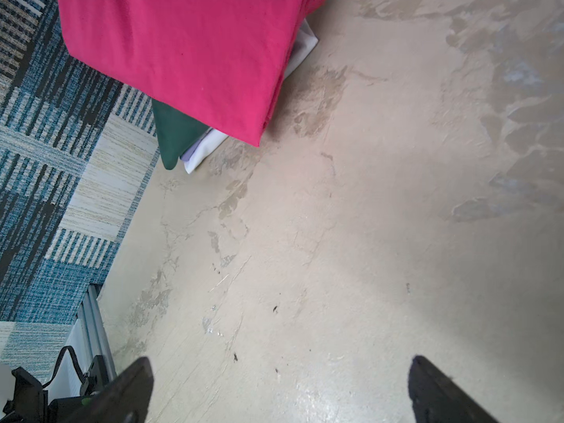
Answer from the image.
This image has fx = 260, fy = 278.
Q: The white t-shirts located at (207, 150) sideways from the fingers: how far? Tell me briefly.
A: 10.6 cm to the left or so.
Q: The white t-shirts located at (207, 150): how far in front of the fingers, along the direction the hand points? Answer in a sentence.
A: It's 34.5 cm.
